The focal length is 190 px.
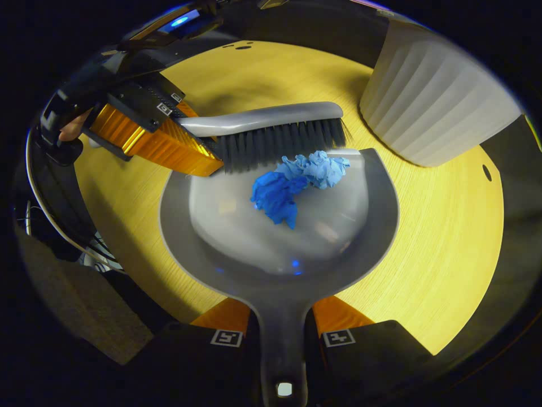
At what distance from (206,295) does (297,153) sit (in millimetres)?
194

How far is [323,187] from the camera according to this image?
0.173 metres

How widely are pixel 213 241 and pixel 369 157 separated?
0.605ft

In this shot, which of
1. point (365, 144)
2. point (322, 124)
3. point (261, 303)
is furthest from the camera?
point (365, 144)

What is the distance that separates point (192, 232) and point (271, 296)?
0.315 feet

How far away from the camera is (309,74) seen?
11.04 inches

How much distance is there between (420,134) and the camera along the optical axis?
141 millimetres

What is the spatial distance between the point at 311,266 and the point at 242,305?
0.076 metres

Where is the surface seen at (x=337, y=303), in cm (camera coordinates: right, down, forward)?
(4.4, 7.7, 9.8)

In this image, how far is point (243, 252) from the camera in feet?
0.521

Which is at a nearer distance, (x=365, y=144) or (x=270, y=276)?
(x=270, y=276)

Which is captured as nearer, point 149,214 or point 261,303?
point 261,303

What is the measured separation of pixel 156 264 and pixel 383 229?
249 millimetres

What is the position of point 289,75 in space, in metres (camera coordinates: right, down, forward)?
(0.033, -0.296, 0.279)

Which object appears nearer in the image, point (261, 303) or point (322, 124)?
point (261, 303)

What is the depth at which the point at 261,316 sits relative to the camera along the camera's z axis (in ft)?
0.304

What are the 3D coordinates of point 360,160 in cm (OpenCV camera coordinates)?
(9.6, -5.3, 17.4)

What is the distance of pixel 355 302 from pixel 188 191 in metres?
0.226

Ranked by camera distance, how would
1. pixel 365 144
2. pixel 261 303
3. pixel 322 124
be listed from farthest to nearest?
pixel 365 144, pixel 322 124, pixel 261 303

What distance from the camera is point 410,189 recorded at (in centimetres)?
19.5

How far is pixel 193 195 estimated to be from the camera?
17.4 cm

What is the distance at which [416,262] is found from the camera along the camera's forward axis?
0.164 metres

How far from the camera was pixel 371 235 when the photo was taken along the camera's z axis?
143 mm
